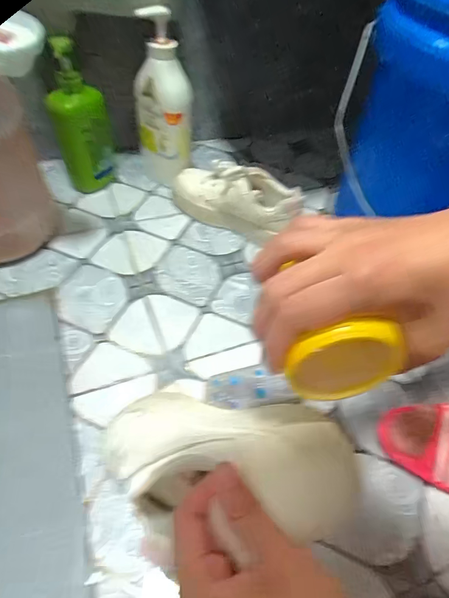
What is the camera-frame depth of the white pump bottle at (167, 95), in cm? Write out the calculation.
Opposite edges: (162, 5), (162, 184)
Physical span across the view: about 31.6 cm
Span in pixels = 184 - 5 = 179 px
Focal length: about 370 px
Distance = focal length * physical span / span in pixels = 370 * 31.6 / 179 = 65.3 cm
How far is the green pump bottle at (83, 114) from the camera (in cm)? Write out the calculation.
Opposite edges: (51, 35), (102, 189)
Physical span across the view: about 28.0 cm
Span in pixels = sqrt((102 - 51)^2 + (189 - 35)^2) = 162 px
Distance = focal length * physical span / span in pixels = 370 * 28.0 / 162 = 64.0 cm
